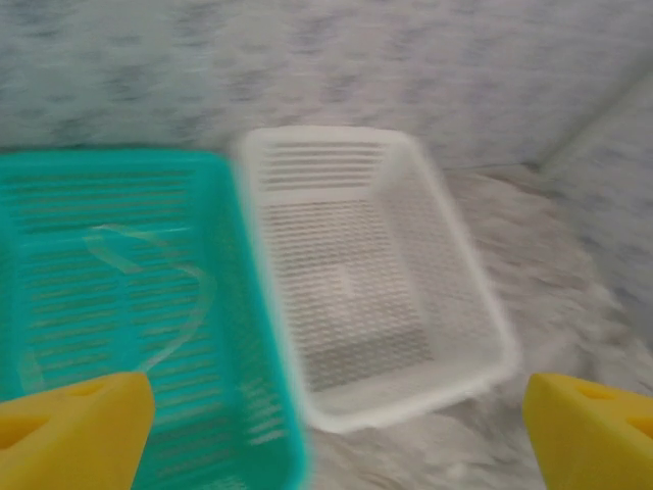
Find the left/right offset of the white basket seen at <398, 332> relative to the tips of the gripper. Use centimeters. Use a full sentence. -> The horizontal offset in the image from the tool tip to the white basket seen at <398, 332> is 8.2 cm right.
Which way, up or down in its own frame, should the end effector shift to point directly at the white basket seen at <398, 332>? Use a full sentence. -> For pointing at the white basket seen at <398, 332>, the required vertical shift in the gripper's frame is down.
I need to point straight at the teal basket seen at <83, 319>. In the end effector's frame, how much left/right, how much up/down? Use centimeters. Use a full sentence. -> To line the gripper up with the teal basket seen at <83, 319> in its own frame, it should move 26.2 cm left and 17.4 cm down.
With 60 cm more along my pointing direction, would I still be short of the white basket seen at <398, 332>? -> no
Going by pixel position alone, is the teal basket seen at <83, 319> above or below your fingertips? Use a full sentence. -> The teal basket seen at <83, 319> appears above the fingertips in the shot.
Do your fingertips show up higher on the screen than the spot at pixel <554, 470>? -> Yes.
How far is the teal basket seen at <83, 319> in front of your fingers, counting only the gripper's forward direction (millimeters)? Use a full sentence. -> Moving straight along its axis, the tool tip reaches the level of the teal basket seen at <83, 319> after 267 mm.
